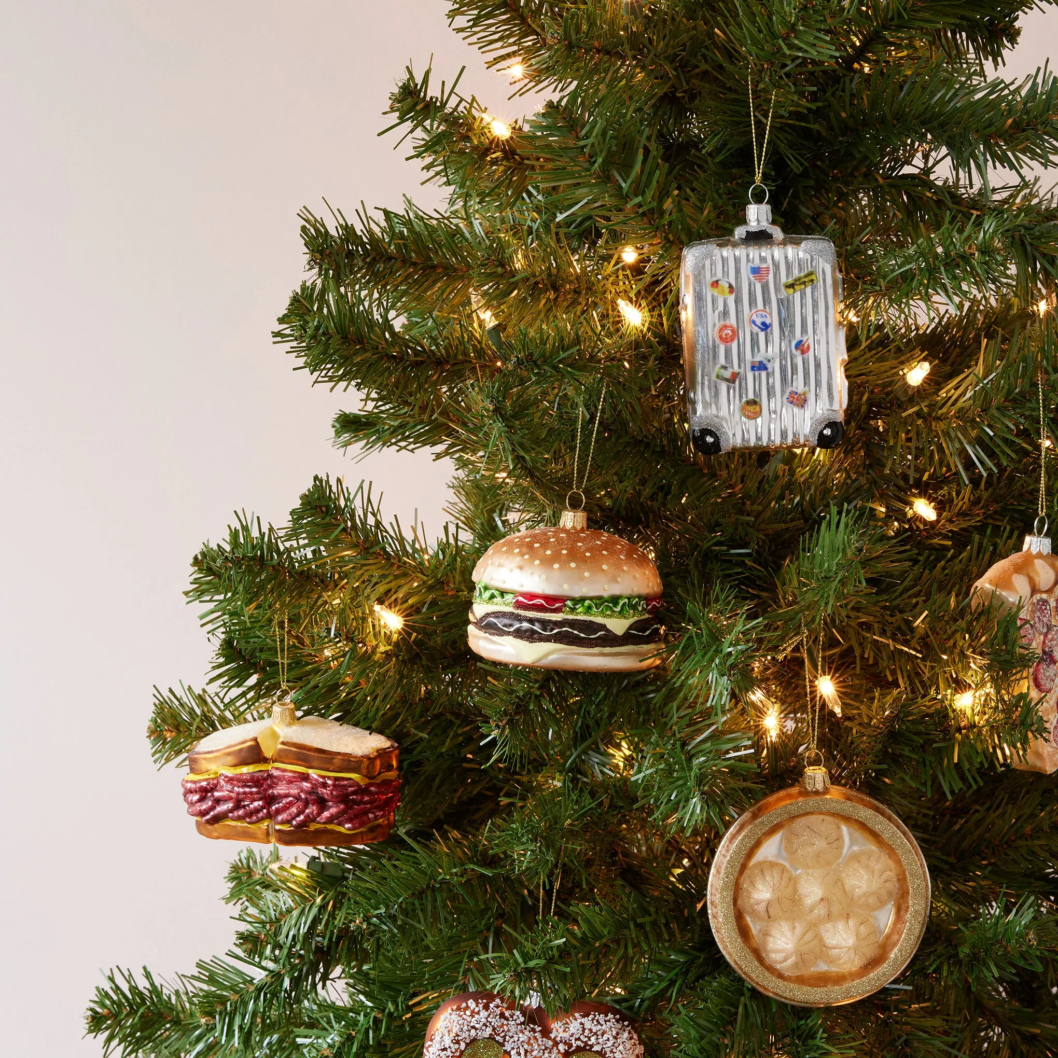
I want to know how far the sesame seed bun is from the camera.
Roughly 779 millimetres.
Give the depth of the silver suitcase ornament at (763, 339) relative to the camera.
Depth: 794 millimetres.
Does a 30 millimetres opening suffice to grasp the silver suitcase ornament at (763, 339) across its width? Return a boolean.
False
